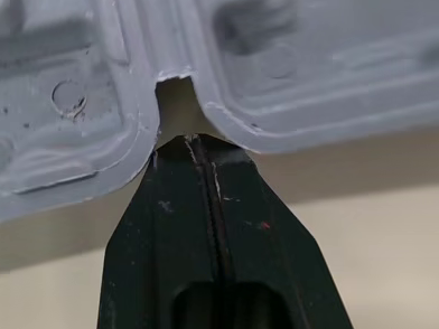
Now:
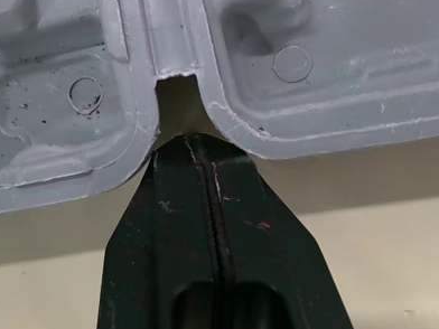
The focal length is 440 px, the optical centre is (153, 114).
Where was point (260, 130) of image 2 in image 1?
moved
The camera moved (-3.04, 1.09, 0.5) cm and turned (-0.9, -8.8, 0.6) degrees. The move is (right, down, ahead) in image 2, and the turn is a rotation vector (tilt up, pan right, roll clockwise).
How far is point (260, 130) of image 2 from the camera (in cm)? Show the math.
In image 1: it moved, so can't triangulate
Depth by eye ≈ 7.8 cm
